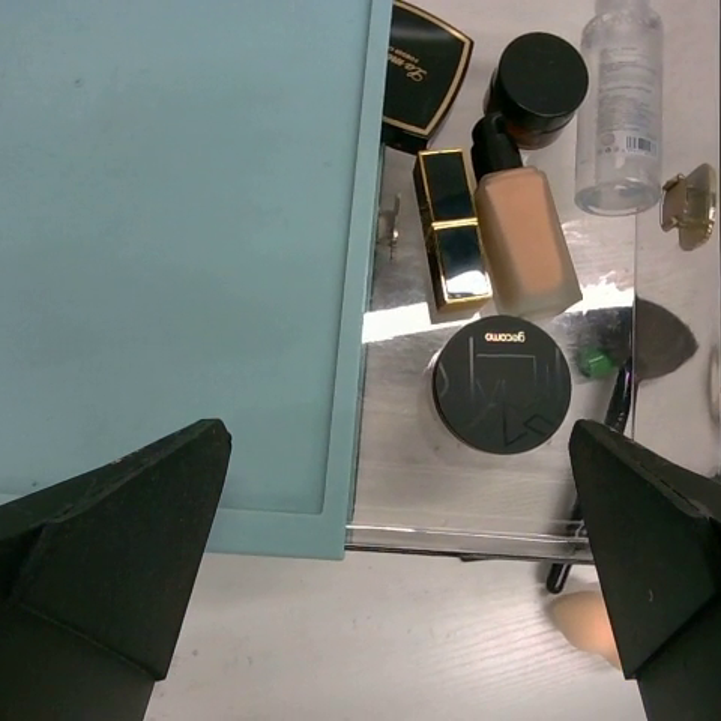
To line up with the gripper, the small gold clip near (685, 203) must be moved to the left in this image.
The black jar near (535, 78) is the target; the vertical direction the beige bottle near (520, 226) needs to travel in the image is up.
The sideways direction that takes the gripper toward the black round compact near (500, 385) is right.
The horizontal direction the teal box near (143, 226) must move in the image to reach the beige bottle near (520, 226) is right.
